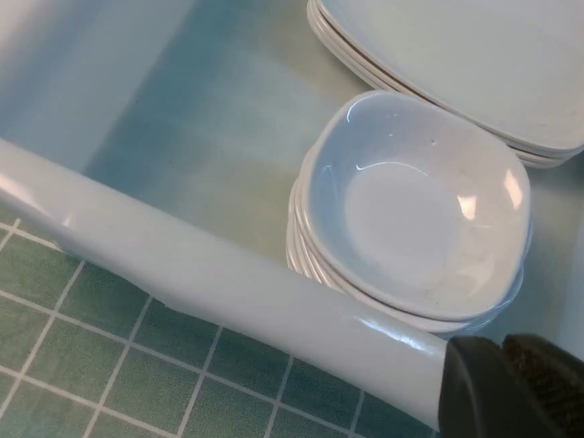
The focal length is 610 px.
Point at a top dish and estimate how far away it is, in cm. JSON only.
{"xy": [411, 207], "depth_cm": 36.1}
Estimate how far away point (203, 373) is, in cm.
36.3
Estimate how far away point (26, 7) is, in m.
0.292
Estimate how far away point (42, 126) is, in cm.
33.4
